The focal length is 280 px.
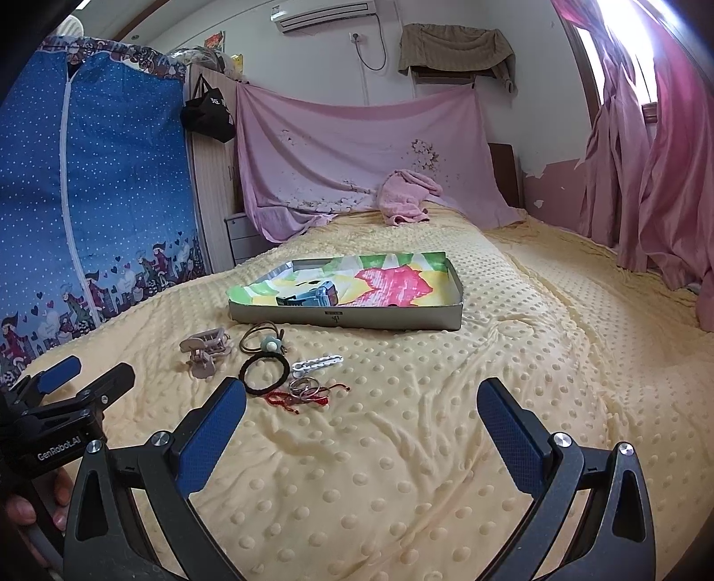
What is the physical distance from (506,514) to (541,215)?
1759 mm

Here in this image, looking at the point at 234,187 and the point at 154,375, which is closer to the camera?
the point at 154,375

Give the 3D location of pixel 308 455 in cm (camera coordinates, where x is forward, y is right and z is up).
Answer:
(17.7, -3.7, -11.3)

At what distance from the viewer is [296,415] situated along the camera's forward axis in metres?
0.221

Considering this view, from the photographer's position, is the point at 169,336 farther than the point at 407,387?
Yes

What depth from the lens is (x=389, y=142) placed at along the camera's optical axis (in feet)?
5.208

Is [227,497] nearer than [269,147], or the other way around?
[227,497]

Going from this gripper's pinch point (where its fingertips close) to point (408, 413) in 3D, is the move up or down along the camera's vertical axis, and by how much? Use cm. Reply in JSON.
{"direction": "down", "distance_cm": 5.3}

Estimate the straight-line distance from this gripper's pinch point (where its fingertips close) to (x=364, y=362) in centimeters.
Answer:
15.3

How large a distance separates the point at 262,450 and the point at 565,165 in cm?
161.7

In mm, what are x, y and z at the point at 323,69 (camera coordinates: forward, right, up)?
(1461, -256, 1703)

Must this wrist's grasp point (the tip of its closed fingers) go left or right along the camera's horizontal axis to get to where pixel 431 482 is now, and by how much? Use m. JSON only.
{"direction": "right", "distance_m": 0.048}

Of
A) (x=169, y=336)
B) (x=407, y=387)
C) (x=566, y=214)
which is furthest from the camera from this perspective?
(x=566, y=214)

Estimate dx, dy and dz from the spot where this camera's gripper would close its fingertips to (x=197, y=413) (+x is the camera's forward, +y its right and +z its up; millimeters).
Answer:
(-53, -56, -1)

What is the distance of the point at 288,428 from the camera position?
0.207 metres

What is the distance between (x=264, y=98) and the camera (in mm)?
1505

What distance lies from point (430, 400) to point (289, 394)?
13.2 centimetres

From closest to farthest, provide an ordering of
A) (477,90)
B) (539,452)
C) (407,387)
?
(539,452), (407,387), (477,90)

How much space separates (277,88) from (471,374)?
221.7 centimetres

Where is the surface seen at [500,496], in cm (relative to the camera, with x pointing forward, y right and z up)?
(12.8, 9.3, -12.7)

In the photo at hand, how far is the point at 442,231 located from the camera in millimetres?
976

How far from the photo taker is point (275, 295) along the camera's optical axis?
1.633ft

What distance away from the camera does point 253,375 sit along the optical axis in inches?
10.73

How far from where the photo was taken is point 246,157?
1507 mm

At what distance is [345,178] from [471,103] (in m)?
1.073

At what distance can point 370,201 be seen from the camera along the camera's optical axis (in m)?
1.440

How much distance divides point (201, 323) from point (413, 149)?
1695 millimetres
